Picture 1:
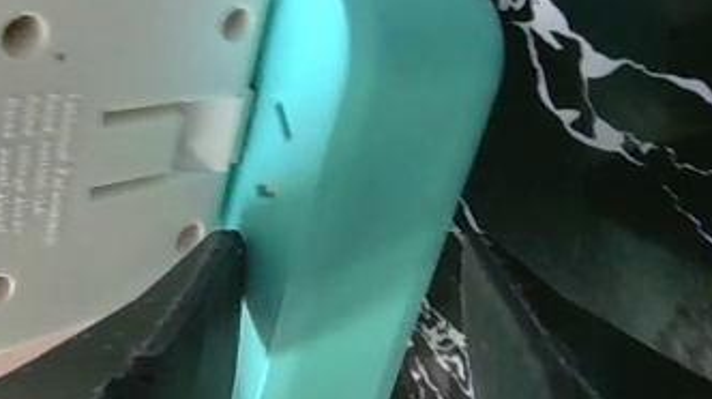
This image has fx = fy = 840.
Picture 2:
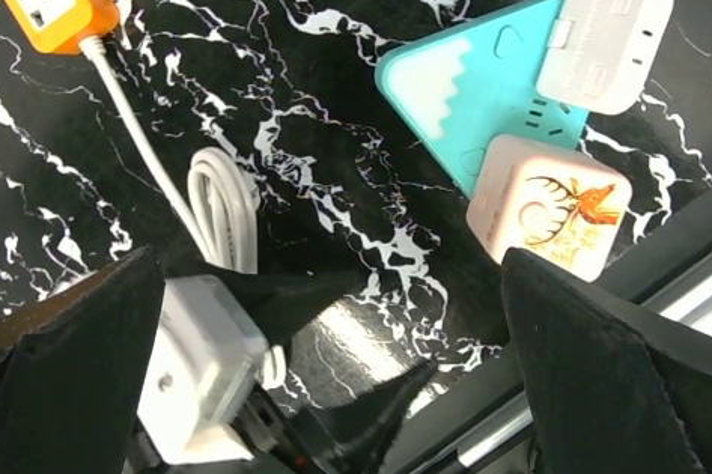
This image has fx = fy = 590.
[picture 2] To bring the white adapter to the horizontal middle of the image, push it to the left.
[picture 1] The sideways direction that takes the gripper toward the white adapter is left.
